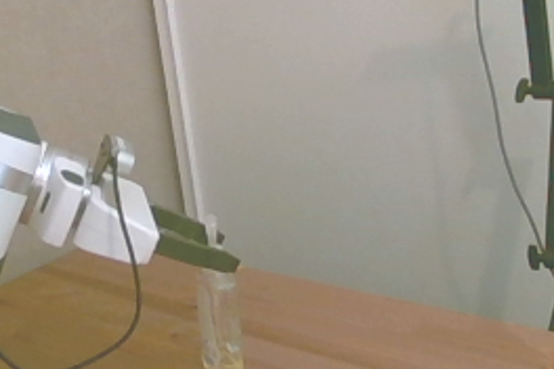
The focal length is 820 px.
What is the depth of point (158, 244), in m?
0.825
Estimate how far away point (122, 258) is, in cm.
78.5
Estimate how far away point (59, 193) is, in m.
0.788
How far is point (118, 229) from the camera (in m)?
0.780
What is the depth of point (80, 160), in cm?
85.0
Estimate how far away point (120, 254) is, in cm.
78.4
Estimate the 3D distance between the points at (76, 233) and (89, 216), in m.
0.022
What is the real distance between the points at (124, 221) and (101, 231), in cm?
2.4
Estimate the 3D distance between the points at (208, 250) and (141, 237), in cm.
9.2
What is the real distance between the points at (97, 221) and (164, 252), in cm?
8.8
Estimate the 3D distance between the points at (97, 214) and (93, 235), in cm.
2.1
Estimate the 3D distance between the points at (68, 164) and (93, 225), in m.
0.081
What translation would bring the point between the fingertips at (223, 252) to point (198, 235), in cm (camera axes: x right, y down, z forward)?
-2.9, -1.5, 3.3
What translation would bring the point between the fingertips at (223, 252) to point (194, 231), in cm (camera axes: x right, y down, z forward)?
-3.4, -2.0, 3.1
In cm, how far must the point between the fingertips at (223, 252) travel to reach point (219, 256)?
5.3
